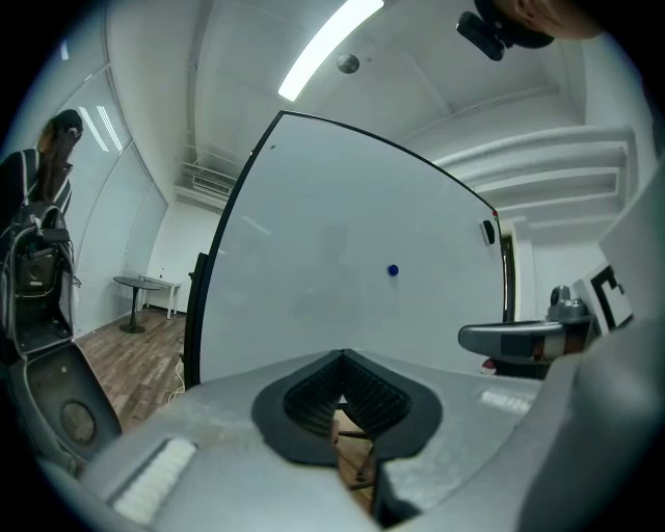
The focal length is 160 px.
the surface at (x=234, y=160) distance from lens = 2283 millimeters
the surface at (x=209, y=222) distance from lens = 2998 millimeters
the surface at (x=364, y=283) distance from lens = 379 millimeters
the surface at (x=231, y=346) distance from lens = 284 millimeters
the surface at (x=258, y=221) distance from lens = 340 millimeters
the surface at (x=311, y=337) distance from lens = 330 millimeters
